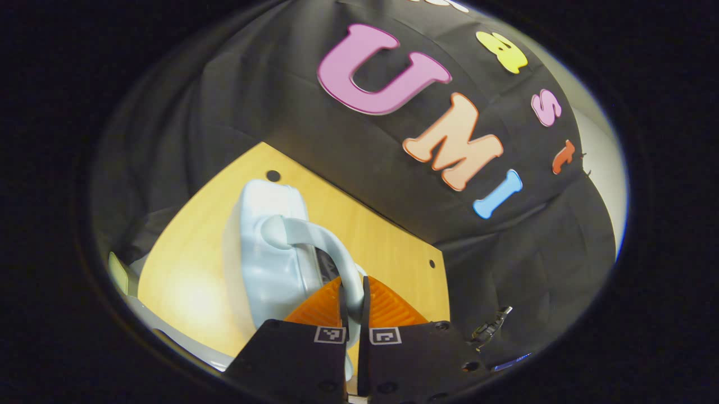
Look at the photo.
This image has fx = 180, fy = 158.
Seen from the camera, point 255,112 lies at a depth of 46.6 cm.
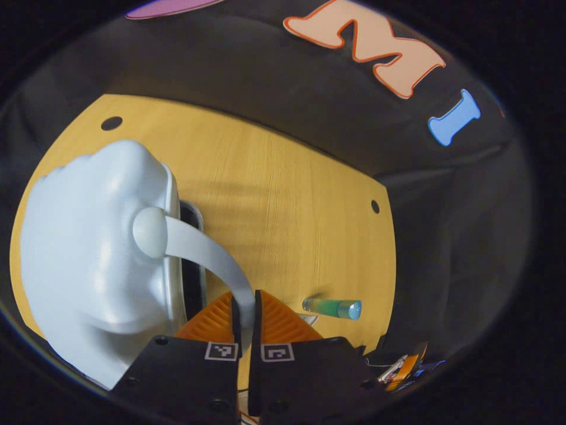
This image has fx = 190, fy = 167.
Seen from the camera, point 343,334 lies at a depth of 39.2 cm.
